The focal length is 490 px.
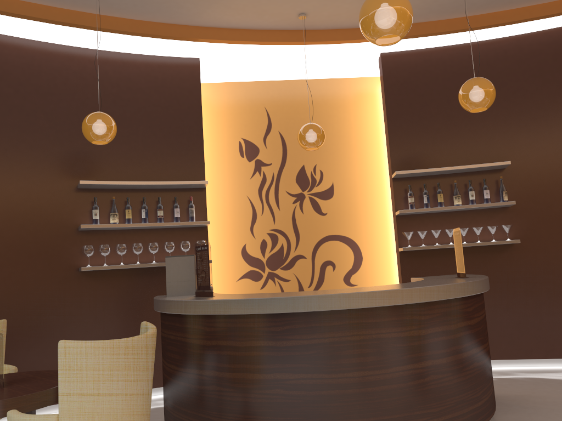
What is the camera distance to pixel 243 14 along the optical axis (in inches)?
206

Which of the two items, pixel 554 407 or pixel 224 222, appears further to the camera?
pixel 224 222

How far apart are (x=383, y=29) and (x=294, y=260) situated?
160 inches

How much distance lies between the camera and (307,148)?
16.8 feet

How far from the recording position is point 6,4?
4622 millimetres

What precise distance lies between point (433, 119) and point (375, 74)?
1.42m

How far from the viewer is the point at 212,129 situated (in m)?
6.46

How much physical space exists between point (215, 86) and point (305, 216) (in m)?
2.13

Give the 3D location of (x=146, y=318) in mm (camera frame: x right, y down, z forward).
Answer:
(-1441, 1159, 5204)

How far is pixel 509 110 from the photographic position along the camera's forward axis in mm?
5640

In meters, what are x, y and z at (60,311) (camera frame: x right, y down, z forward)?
(-2.20, 1.01, 4.86)

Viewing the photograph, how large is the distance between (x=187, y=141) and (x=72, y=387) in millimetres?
3708

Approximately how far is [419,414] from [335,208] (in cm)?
361

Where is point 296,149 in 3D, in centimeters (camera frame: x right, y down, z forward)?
(21, -81, 651)

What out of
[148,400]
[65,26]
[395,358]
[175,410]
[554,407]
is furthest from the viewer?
[65,26]

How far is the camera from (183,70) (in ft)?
18.7

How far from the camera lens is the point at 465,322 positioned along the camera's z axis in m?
3.42

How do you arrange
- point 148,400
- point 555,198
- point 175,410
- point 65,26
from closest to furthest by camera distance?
point 148,400, point 175,410, point 65,26, point 555,198

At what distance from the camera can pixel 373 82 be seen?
6.69m

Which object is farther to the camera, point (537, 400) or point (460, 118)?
point (460, 118)

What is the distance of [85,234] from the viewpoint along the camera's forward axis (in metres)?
5.07

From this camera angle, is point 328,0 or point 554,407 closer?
point 554,407

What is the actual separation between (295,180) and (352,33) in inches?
76.7
